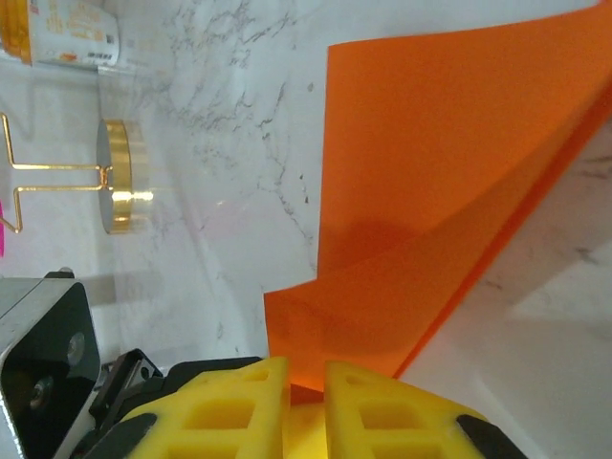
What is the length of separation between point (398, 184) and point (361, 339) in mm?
48

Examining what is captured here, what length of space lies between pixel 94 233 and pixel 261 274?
606 millimetres

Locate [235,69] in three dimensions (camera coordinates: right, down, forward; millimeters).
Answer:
(-38, -88, 202)

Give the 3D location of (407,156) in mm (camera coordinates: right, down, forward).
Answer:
(29, -22, 107)

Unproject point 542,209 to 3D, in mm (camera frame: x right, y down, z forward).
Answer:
(52, -5, 82)

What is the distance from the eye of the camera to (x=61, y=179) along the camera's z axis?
0.643 meters

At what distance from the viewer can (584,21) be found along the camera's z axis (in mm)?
72

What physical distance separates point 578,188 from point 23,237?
2.483 feet

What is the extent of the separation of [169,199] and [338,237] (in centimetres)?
22.8

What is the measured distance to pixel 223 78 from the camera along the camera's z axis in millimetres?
217

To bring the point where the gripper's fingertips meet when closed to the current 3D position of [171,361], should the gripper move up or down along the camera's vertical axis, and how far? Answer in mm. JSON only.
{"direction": "down", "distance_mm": 87}

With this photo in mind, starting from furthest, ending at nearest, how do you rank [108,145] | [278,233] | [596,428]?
[108,145] > [278,233] > [596,428]

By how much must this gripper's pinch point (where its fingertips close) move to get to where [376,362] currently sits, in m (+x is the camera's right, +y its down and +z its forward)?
(0.021, 0.004, 0.022)

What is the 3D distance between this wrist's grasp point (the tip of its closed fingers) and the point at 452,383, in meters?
0.042

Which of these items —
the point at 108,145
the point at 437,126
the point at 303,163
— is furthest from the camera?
the point at 108,145

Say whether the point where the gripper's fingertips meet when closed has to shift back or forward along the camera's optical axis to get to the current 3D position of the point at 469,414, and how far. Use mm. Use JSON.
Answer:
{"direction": "back", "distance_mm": 29}

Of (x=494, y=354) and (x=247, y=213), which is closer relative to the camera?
(x=494, y=354)

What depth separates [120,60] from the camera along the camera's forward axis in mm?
467

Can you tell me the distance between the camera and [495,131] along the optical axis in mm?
86

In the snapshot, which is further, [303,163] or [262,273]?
[262,273]

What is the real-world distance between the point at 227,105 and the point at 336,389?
18.2 cm

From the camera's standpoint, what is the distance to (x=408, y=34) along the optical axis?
0.356 ft

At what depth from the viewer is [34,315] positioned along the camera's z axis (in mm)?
105

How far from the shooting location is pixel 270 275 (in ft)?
0.609

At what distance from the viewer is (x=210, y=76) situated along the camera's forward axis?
231 mm

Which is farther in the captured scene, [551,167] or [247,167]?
[247,167]

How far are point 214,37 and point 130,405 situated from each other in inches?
7.89
